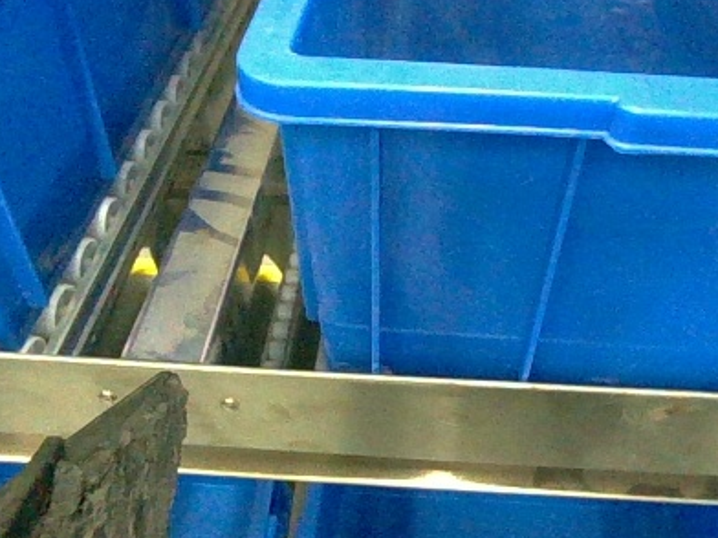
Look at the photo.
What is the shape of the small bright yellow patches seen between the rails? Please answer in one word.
Triangular
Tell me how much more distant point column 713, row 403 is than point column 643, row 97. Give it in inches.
About 2.6 in.
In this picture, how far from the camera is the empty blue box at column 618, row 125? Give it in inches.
8.1 in from the camera.
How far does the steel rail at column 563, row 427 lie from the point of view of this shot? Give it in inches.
11.4 in.
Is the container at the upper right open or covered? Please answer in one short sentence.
The container is open at the top.
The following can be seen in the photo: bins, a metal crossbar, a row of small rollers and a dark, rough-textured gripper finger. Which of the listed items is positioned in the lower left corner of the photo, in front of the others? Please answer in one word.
Finger
